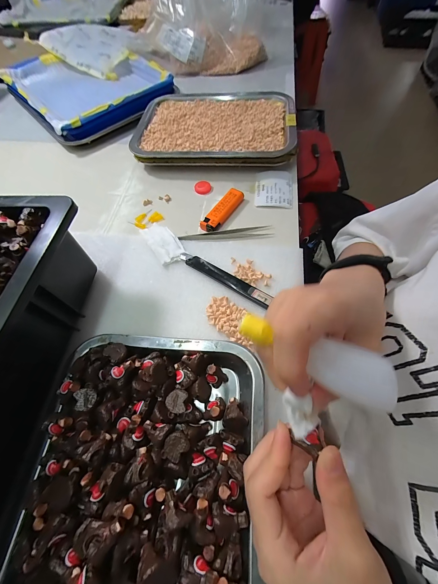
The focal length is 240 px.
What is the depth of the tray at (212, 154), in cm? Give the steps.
Edge pixels: (131, 136), (297, 136)
Actual size parallel to the image plane ≈ 29.0 cm
Size in pixels = 297 − 131 = 166 px
Depth = focal length × actual size ÷ size in pixels = 240 × 29.0 ÷ 166 = 41.9 cm
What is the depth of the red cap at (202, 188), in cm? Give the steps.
Edge pixels: (194, 188), (212, 188)
Actual size parallel to the image plane ≈ 2.8 cm
Size in pixels = 212 − 194 = 18 px
Depth = focal length × actual size ÷ size in pixels = 240 × 2.8 ÷ 18 = 37.3 cm
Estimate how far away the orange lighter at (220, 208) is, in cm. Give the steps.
Edge pixels: (240, 191), (203, 231)
Actual size parallel to the image plane ≈ 7.6 cm
Size in pixels = √((240 − 203)² + (231 − 191)²) = 54 px
Depth = focal length × actual size ÷ size in pixels = 240 × 7.6 ÷ 54 = 33.8 cm
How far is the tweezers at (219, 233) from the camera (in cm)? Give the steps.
Edge pixels: (179, 239), (271, 229)
Actual size parallel to the image plane ≈ 12.4 cm
Size in pixels = √((271 − 179)² + (239 − 229)²) = 93 px
Depth = focal length × actual size ÷ size in pixels = 240 × 12.4 ÷ 93 = 32.0 cm
